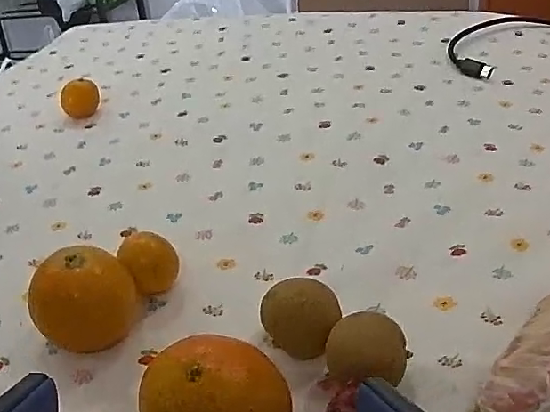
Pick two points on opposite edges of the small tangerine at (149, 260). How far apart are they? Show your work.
Actual size ≈ 2.5 cm
Endpoints: (132, 232), (169, 291)
Size in pixels = √((169 − 132)² + (291 − 232)²) = 70 px
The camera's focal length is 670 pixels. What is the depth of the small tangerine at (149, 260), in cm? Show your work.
Depth = focal length × actual size ÷ size in pixels = 670 × 2.5 ÷ 70 = 23.9 cm
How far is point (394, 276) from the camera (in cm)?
23.5
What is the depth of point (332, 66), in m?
0.405
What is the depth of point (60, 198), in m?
0.320
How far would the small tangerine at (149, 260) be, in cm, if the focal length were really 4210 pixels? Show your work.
Depth = focal length × actual size ÷ size in pixels = 4210 × 2.5 ÷ 70 = 150.4 cm
